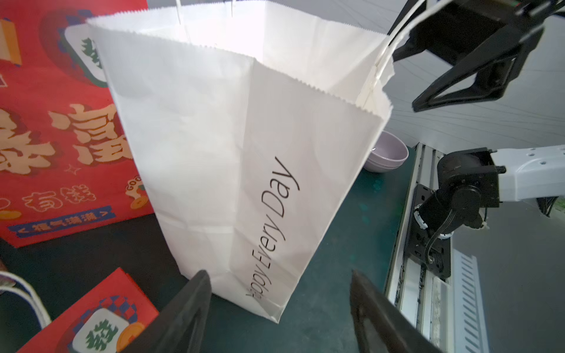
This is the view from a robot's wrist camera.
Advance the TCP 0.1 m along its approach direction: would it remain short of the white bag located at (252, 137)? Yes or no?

No

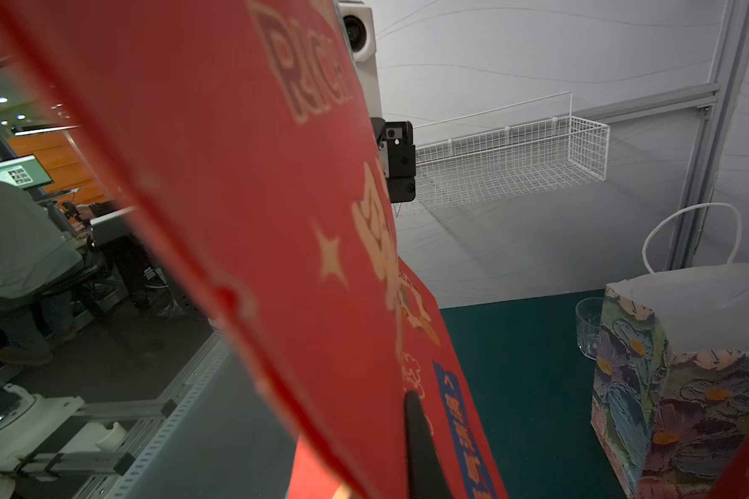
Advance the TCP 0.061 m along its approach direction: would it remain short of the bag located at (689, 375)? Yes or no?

Yes

